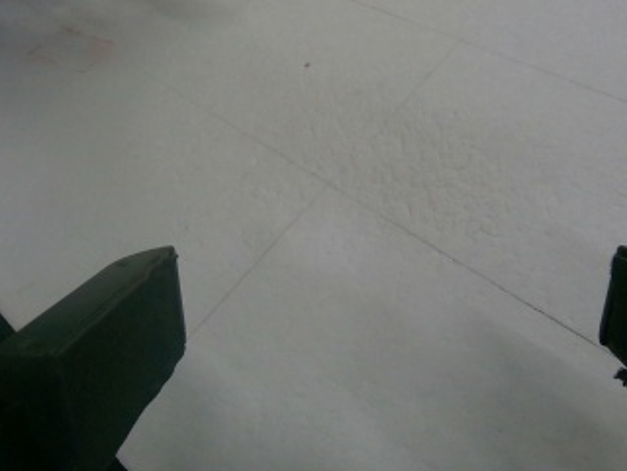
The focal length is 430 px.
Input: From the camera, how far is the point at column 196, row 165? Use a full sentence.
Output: The depth of the point at column 196, row 165 is 18.1 cm.
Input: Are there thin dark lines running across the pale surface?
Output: Yes, there are.
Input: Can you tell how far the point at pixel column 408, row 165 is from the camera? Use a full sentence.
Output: Seen from the camera, the point at pixel column 408, row 165 lies at a depth of 16.0 cm.
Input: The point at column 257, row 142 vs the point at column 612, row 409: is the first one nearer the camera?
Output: No
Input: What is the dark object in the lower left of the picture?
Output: One of your gripper's fingers
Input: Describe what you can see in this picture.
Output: Two dark green gripper fingers frame a pale, mostly bare surface crossed by thin lines, with a small dark speck and a faint reddish mark near the top.
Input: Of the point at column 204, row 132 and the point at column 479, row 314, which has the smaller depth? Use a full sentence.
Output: Checking the point at column 204, row 132 against the point at column 479, row 314, the one with less depth is the point at column 479, row 314.
